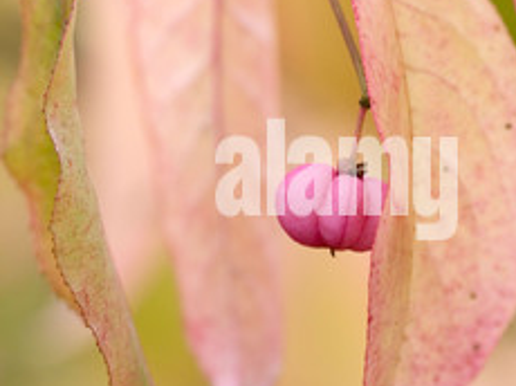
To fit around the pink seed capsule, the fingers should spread 1.1 centimeters.
